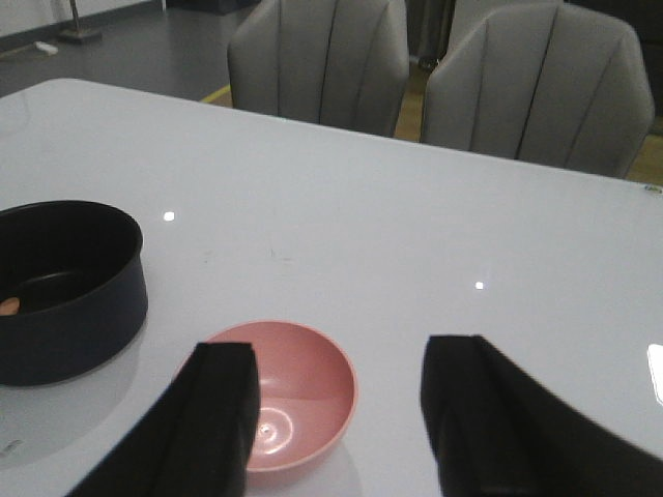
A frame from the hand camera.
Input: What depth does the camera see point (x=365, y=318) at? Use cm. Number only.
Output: 51.6
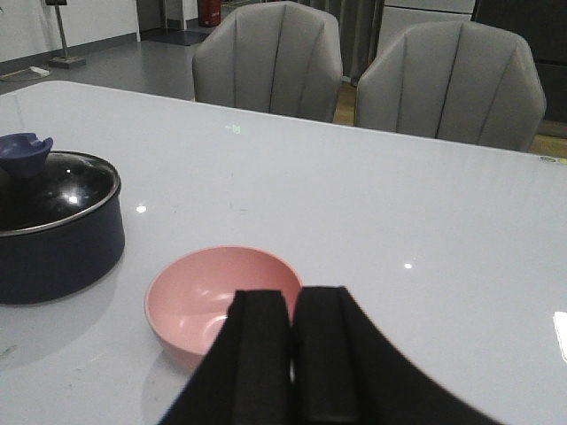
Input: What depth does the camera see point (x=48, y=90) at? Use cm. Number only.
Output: 101.5
